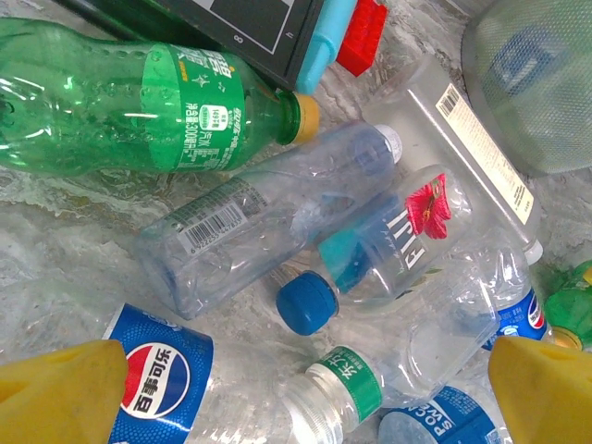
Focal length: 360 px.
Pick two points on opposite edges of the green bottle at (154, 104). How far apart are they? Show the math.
True span: about 5.6 cm
Opposite edges: (147, 170), (162, 43)
Span in pixels = sqrt((162 - 147)^2 + (170 - 43)^2) = 128 px
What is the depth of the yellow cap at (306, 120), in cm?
20.8
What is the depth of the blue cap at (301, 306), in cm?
20.6
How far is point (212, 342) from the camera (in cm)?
16.1
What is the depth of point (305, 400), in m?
0.179
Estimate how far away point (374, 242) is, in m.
0.206
